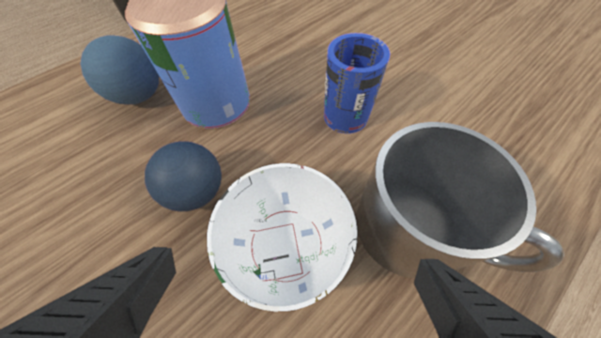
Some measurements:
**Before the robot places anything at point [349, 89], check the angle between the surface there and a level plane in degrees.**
approximately 89 degrees

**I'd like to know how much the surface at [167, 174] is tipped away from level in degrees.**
approximately 25 degrees

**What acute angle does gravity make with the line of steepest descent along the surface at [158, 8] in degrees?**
approximately 90 degrees

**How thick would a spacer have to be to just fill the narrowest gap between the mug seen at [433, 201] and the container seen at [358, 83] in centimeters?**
approximately 5.8 cm

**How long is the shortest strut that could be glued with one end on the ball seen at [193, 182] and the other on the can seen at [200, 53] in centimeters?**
approximately 4.1 cm

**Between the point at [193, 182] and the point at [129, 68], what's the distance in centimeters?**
approximately 14.6 cm

